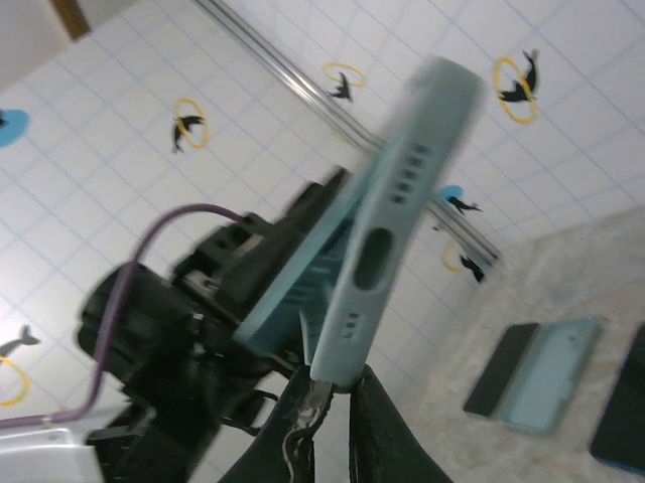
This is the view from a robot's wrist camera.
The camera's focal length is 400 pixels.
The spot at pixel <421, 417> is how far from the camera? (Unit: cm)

60.8 centimetres

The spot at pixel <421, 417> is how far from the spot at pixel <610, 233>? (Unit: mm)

387 millimetres

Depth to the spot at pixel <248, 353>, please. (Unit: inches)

8.7 inches

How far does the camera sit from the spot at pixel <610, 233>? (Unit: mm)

559 millimetres

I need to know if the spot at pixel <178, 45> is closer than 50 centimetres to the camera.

no

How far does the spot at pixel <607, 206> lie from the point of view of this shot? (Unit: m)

0.603 metres

